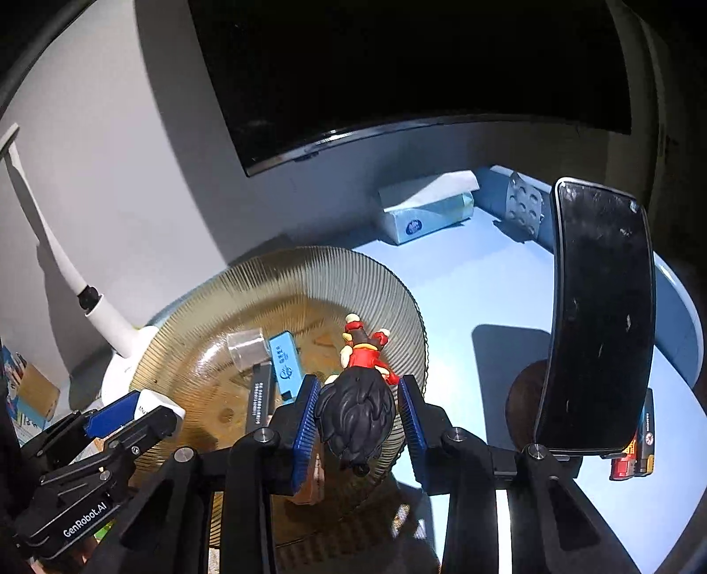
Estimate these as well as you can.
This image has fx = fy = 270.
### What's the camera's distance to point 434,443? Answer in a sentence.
The depth of point 434,443 is 7.5 cm.

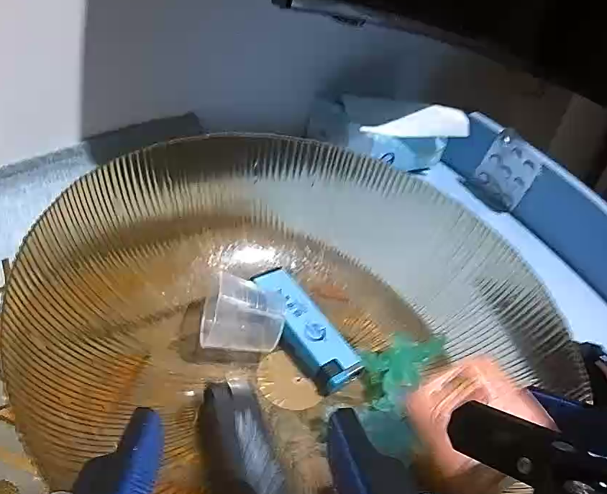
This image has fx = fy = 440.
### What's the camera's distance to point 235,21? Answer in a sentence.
The depth of point 235,21 is 33.3 cm.

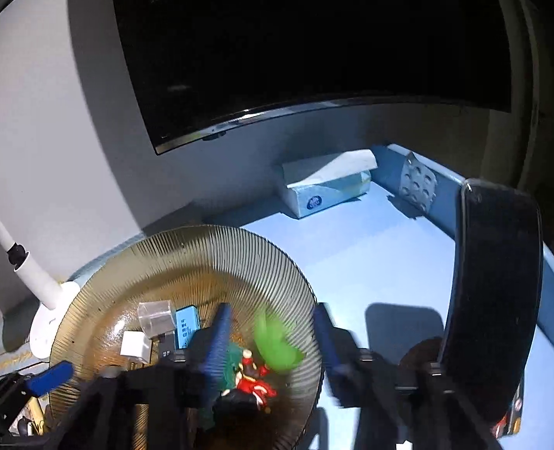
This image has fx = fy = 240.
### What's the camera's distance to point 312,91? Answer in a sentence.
The depth of point 312,91 is 23.4 cm.

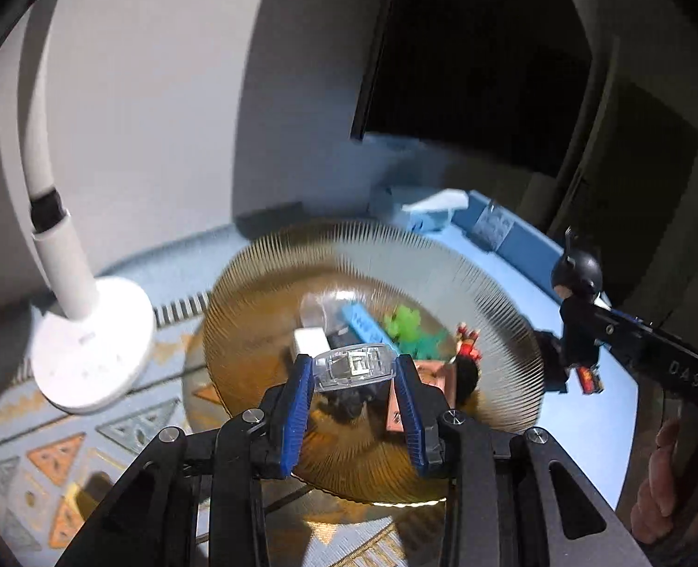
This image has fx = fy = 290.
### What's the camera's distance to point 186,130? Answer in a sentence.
The depth of point 186,130 is 23.0 cm.

